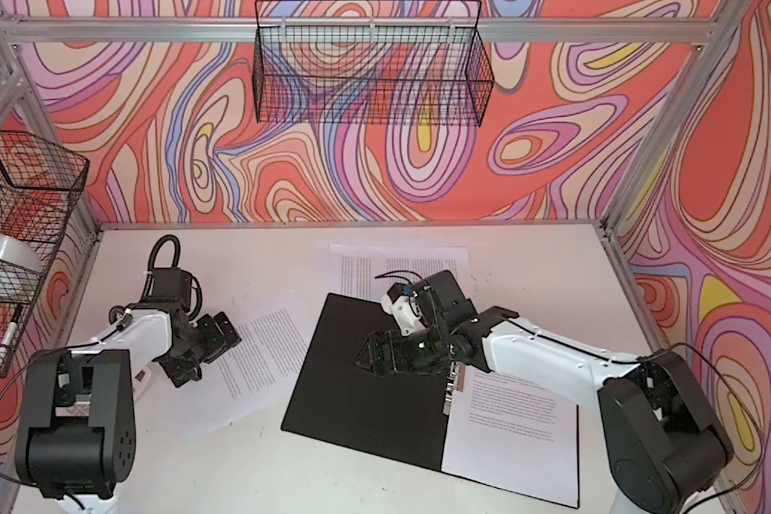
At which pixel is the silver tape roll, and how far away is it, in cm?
(5, 265), 70.8 cm
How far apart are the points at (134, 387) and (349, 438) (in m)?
0.456
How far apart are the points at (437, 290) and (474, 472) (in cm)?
32.8
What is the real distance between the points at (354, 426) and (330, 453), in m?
0.061
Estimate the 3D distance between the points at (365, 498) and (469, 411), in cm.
23.8
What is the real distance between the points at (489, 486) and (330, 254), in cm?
55.5
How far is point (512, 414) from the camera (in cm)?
94.6
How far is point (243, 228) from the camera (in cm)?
128.0
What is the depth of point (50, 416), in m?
0.507
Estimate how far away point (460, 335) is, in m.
0.707
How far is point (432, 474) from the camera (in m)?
0.876
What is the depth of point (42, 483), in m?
0.507
